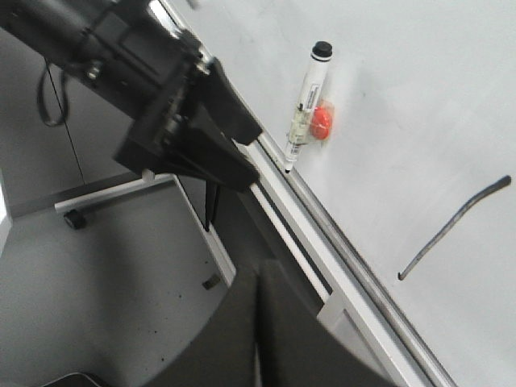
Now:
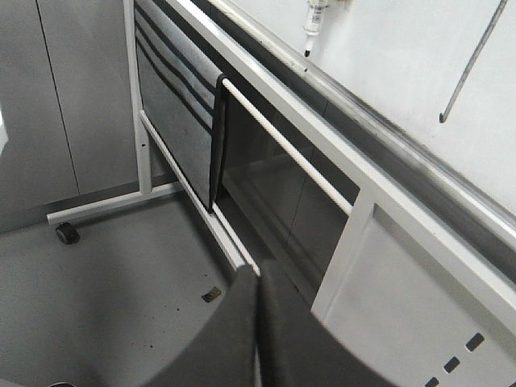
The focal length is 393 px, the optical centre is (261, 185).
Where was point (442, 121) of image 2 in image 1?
[400, 278]
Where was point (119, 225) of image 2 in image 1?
[124, 210]
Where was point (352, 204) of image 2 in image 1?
[328, 294]
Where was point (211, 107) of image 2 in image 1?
hidden
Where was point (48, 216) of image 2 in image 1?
[56, 205]
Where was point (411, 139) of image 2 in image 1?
[375, 277]
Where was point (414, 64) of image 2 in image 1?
[379, 223]
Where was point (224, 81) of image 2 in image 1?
hidden
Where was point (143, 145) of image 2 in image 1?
hidden
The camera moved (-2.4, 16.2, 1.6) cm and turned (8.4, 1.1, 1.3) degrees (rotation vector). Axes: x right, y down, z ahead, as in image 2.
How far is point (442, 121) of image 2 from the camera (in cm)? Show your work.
Match in image 1: (400, 278)
Lens distortion: small
With the camera's turn undone = (400, 278) rotated by (-8.4, -1.1, -1.3) degrees = (401, 337)
Shift in y = 337 − 121 = 216 px
Pixels from centre = 337 − 185 = 152 px
Depth = (focal length × move down − pixels from centre × move ahead) ÷ shift = (393 × 16.2 − 152 × 1.6) ÷ 216 = (6366.6 − 243.2) ÷ 216 = 6123.4 ÷ 216 = 28.3 cm
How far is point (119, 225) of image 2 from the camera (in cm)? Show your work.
Match in image 1: (124, 210)
Lens distortion: small
With the camera's turn undone = (124, 210) rotated by (-8.4, -1.1, -1.3) degrees = (114, 273)
Shift in y = 273 − 225 = 48 px
Pixels from centre = 273 − 185 = 88 px
Depth = (focal length × move down − pixels from centre × move ahead) ÷ shift = (393 × 16.2 − 88 × 1.6) ÷ 48 = (6366.6 − 140.8) ÷ 48 = 6225.8 ÷ 48 = 129.7 cm
